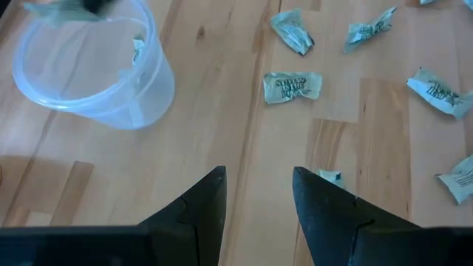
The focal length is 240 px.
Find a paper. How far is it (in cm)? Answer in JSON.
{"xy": [454, 103], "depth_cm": 20.4}
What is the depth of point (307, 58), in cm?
24.4
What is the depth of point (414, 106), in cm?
21.6
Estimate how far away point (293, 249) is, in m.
0.19
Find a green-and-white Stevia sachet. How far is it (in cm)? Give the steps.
Location: (288, 85)
Endpoints: (264, 87), (321, 87)
Apparent size = 321 - 264 = 57 px
True size ≈ 5.4 cm
Distance = focal length × true size / apparent size = 240 × 5.4 / 57 = 22.7 cm
